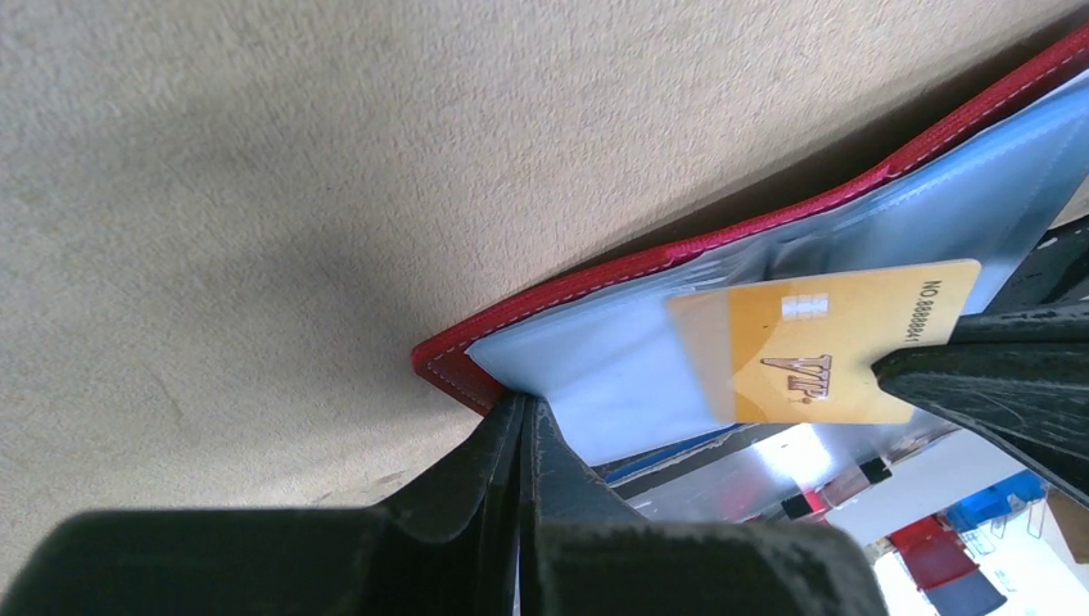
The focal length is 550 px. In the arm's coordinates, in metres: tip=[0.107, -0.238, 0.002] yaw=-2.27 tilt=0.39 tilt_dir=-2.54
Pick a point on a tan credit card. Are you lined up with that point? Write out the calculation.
Tan credit card: at (784, 339)
Going straight down, the gripper lands at: (518, 390)
Offset right in the image ≈ 0.056 m
Offset up in the image ≈ 0.031 m
Image right, in the arm's axes = (cos(yaw), sin(yaw)) = (cos(-2.27), sin(-2.27)) = (-0.644, -0.765)
Image up, in the arm's axes = (-sin(yaw), cos(yaw)) = (0.765, -0.644)
Move = offset right × image right + offset up × image up = 0.056 × (-0.644, -0.765) + 0.031 × (0.765, -0.644) = (-0.012, -0.063) m
Goal = tip + move = (0.107, -0.238) + (-0.012, -0.063) = (0.095, -0.301) m
Length of the move = √((-0.012)² + (-0.063)²) = 0.064 m
Lined up (within 0.02 m)? 0.064 ≥ 0.02, so no
